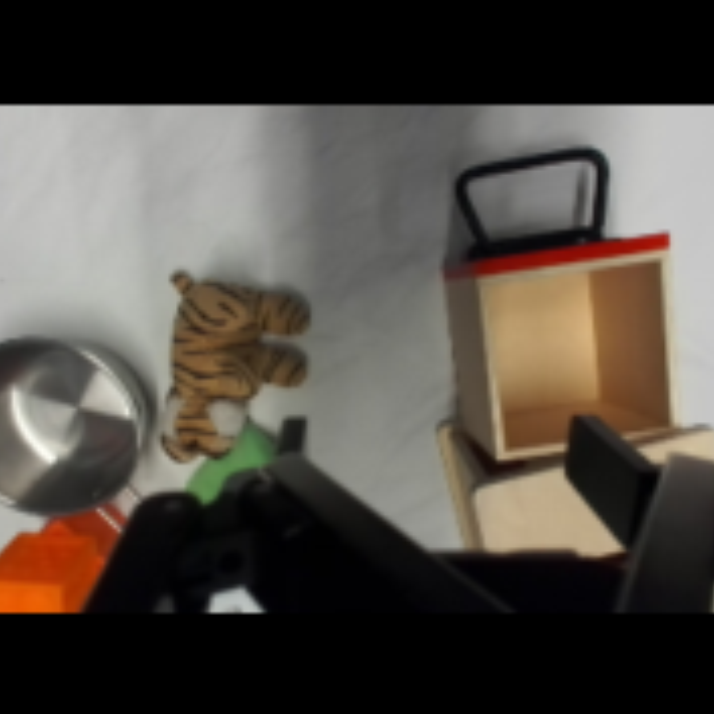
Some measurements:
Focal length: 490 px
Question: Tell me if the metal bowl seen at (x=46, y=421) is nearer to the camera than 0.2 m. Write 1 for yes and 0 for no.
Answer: 0

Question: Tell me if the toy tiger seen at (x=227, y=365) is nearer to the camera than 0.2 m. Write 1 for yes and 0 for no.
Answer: 0

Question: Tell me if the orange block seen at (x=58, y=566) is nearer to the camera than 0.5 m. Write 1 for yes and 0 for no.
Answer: 1

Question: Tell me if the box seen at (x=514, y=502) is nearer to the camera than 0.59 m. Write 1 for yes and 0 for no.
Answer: 1

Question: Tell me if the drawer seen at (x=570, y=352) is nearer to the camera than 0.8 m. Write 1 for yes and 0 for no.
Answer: 1

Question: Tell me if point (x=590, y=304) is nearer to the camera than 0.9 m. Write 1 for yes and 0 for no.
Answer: 1

